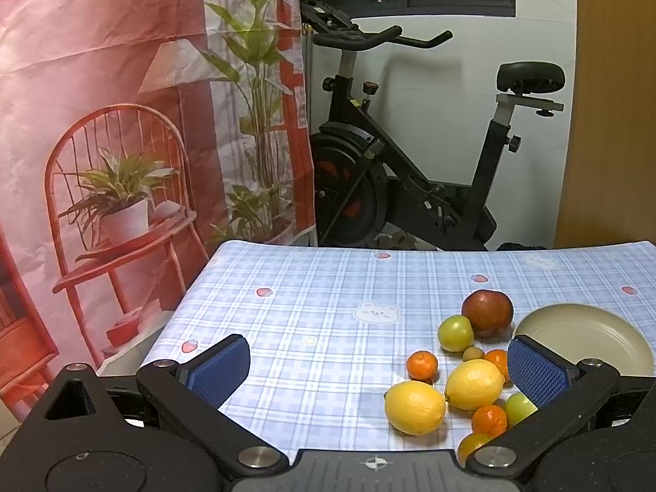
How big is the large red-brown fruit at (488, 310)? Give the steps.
Real size ≈ 6.5 cm
Edges: (475, 290), (501, 331)
Apparent size = sqrt((501 - 475)^2 + (331 - 290)^2) = 49 px
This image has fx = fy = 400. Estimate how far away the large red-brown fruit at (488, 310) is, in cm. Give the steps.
Distance from the camera = focal length * real size / apparent size = 400 * 6.5 / 49 = 53.1 cm
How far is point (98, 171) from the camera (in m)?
0.77
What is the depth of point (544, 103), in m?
1.06
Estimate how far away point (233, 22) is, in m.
0.99
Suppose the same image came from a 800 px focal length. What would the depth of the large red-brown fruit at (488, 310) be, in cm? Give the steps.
Distance from the camera = focal length * real size / apparent size = 800 * 6.5 / 49 = 106.1 cm
